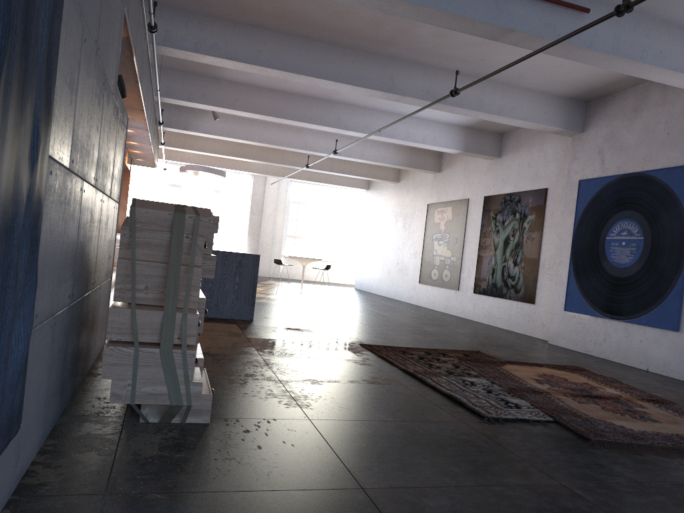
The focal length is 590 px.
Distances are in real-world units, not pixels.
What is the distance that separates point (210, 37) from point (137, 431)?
598cm

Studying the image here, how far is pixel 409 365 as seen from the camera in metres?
6.08

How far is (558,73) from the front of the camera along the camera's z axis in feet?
27.5

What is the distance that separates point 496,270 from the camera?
12051mm

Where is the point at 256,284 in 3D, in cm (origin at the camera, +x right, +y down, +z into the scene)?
(-161, 21, 858)

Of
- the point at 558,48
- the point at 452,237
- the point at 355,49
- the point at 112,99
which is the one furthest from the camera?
the point at 452,237

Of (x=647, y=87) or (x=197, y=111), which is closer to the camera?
(x=647, y=87)

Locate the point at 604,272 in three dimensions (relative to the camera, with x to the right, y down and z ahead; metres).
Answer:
(3.51, 0.04, 8.75)

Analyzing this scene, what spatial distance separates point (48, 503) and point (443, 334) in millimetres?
7638

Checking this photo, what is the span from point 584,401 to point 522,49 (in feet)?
15.4

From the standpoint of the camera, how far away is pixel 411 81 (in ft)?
28.1

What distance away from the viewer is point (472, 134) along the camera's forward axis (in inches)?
477

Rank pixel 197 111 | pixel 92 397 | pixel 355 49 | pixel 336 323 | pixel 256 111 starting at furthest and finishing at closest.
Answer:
pixel 197 111, pixel 256 111, pixel 336 323, pixel 355 49, pixel 92 397

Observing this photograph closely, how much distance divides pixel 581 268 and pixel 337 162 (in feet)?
31.3

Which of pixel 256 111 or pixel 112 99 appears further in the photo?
pixel 256 111

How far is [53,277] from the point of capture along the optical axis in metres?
2.69

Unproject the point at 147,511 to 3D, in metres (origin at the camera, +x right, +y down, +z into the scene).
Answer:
(-0.84, 0.94, 2.28)

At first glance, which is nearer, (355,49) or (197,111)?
(355,49)

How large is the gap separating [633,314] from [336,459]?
633 centimetres

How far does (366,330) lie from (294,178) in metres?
11.9

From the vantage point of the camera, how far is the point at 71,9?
8.11ft

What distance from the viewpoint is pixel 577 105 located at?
9496 mm

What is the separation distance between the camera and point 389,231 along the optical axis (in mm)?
18183
